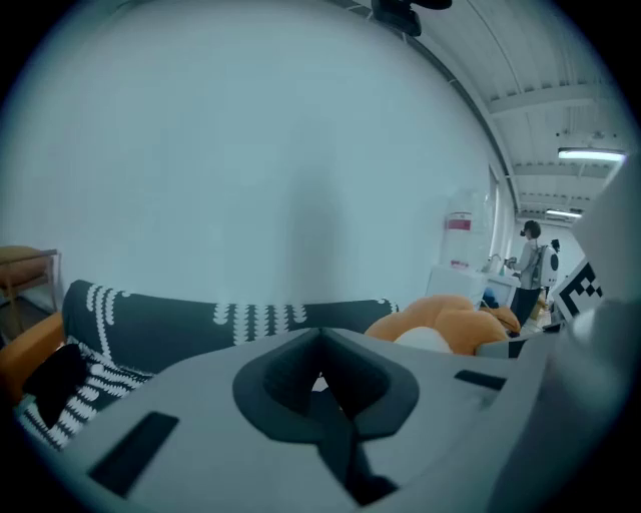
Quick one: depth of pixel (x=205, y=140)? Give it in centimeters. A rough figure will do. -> Depth: 37 centimeters.
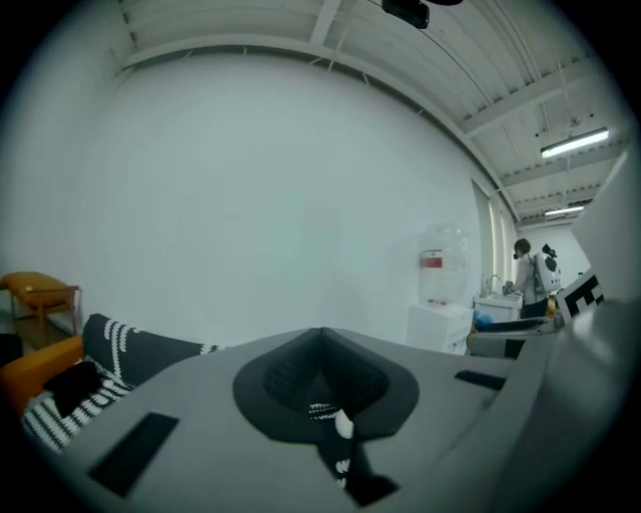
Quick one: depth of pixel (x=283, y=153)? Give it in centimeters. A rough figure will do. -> Depth: 69 centimeters.
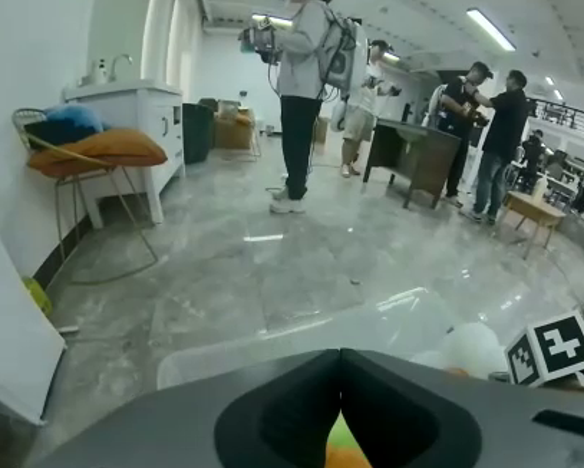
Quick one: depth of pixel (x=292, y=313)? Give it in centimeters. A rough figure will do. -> Depth: 81 centimeters.
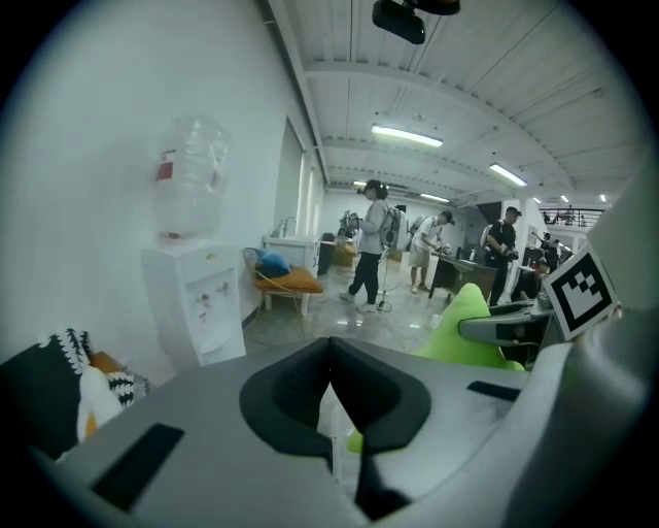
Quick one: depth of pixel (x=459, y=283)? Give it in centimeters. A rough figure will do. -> Depth: 199 centimeters.
